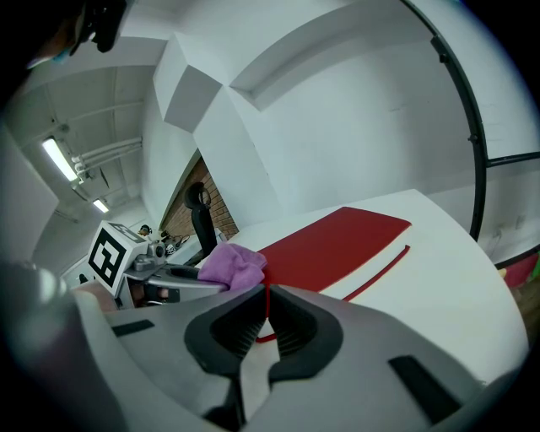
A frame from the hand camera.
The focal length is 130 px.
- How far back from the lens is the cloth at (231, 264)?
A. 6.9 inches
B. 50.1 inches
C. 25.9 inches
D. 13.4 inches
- A
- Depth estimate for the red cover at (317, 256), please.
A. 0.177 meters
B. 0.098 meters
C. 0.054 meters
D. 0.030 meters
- A
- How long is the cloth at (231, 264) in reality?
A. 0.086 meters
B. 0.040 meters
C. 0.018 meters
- A
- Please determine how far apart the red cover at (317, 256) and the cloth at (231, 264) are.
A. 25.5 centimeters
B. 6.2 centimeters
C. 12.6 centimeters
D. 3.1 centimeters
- C
